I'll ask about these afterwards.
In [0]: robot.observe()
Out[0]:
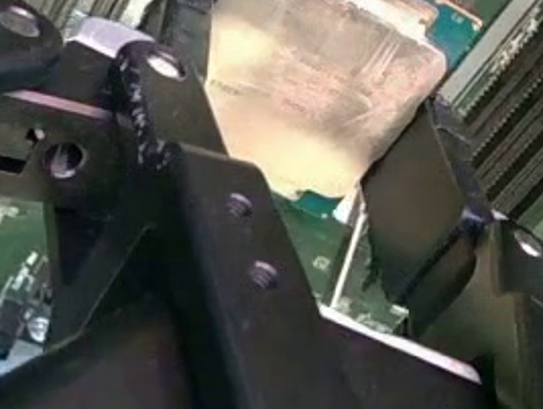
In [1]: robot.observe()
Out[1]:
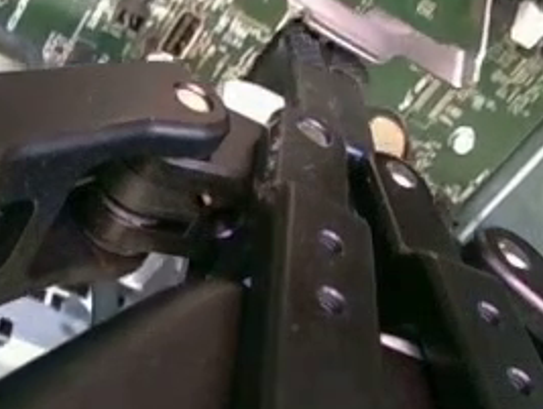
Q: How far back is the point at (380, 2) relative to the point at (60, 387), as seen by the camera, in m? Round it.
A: 0.14 m.
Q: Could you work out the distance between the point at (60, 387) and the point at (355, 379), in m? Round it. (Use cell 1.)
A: 0.03 m.
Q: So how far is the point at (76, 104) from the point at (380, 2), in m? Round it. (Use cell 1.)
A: 0.13 m.
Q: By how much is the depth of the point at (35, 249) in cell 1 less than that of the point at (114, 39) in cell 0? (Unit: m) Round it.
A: 0.02 m.
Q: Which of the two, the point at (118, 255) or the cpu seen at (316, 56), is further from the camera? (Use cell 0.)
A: The cpu seen at (316, 56).
